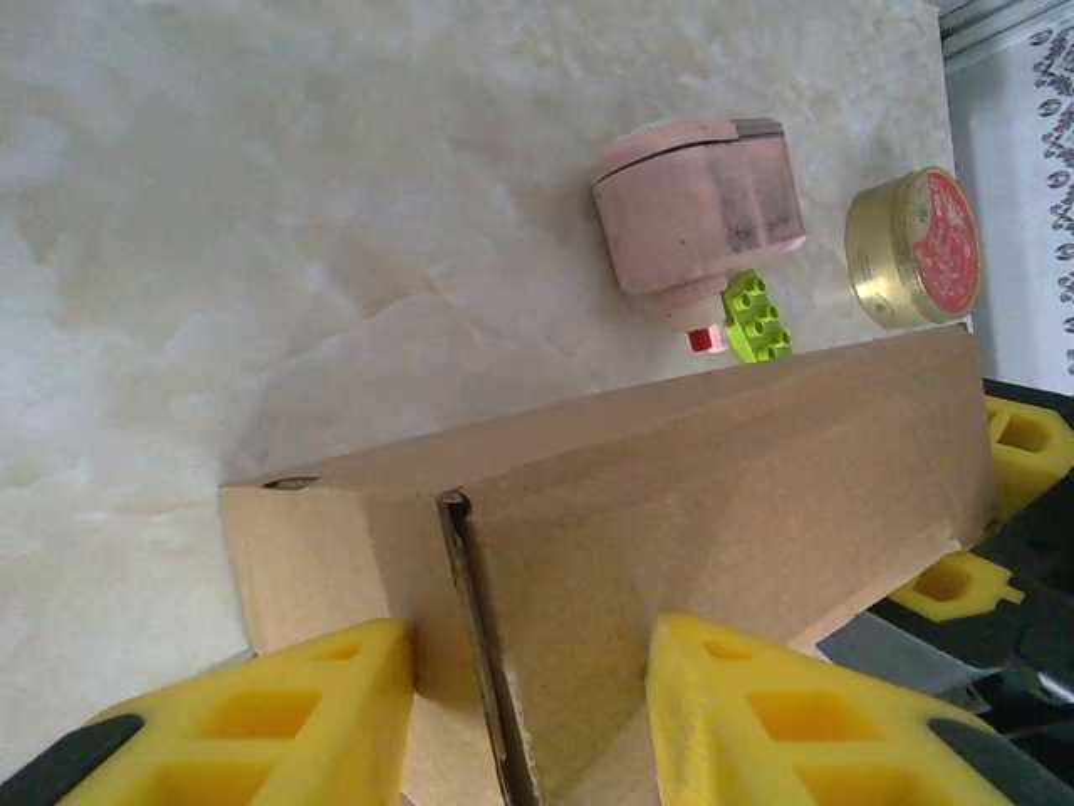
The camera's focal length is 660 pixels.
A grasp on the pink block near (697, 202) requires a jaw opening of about 88 mm.
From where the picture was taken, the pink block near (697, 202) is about 258 mm away.
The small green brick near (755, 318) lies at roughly 338 mm from the camera.
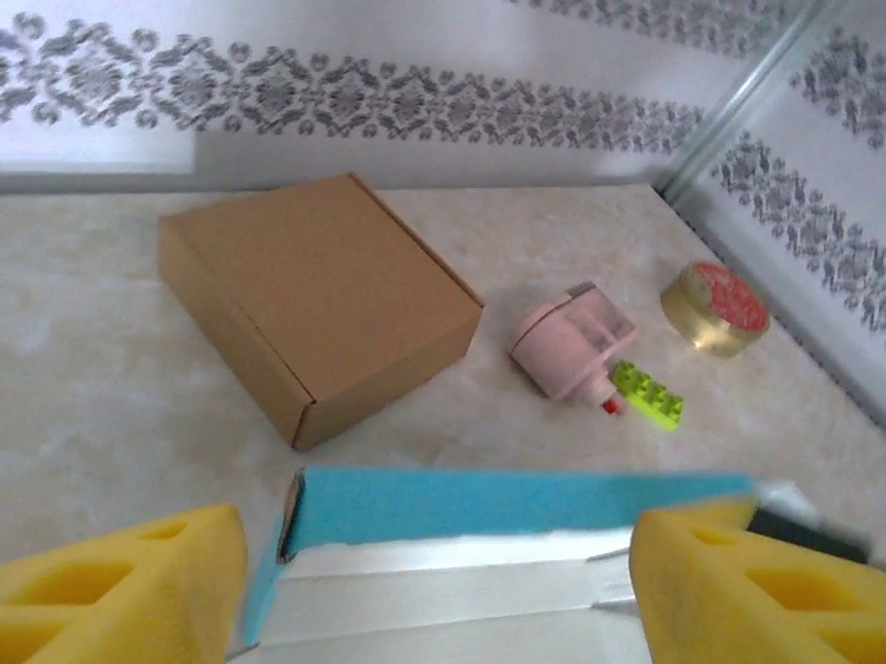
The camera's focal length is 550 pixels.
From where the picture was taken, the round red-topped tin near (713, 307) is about 514 mm away.
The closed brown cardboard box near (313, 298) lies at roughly 326 mm from the camera.
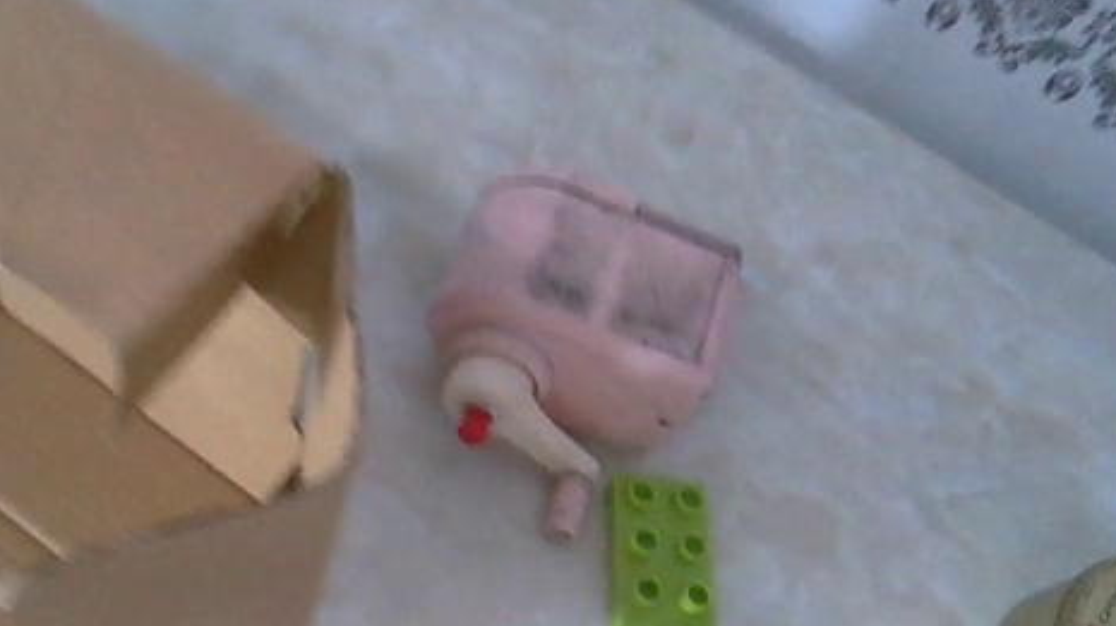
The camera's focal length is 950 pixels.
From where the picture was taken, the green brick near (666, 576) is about 290 mm away.
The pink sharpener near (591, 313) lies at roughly 276 mm from the camera.
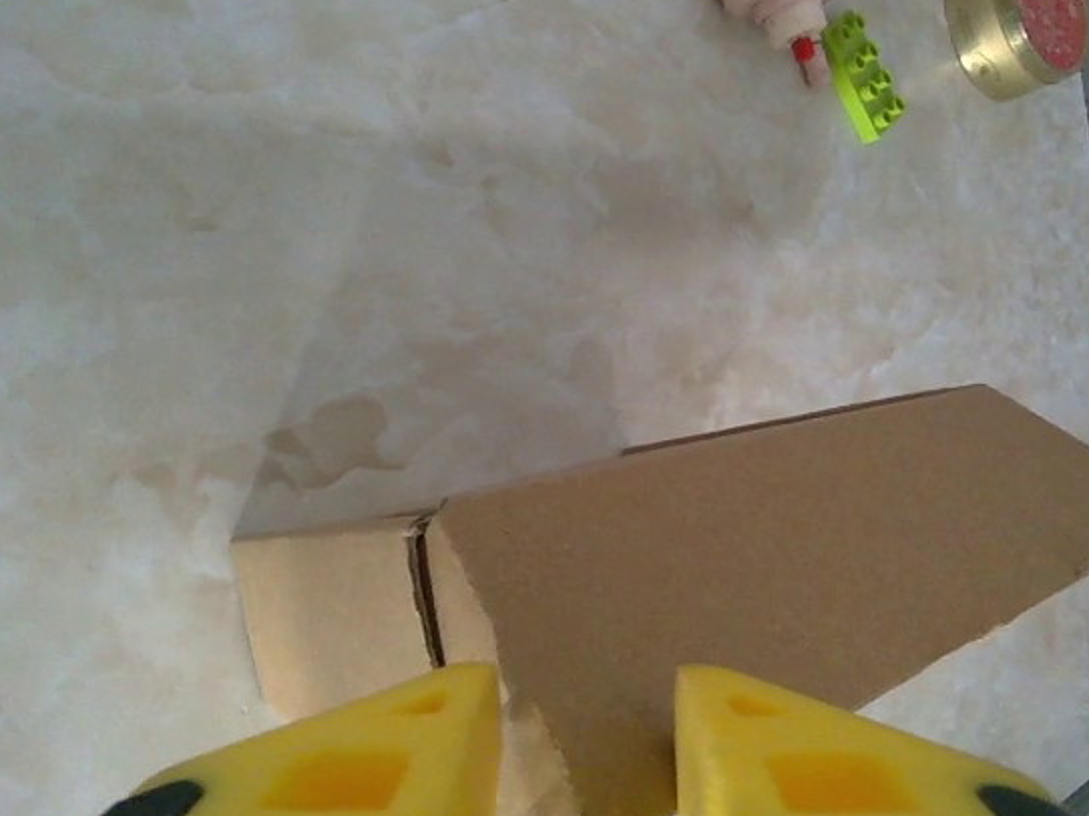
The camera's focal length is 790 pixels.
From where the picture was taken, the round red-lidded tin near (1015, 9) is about 457 mm away.
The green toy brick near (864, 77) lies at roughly 417 mm from the camera.
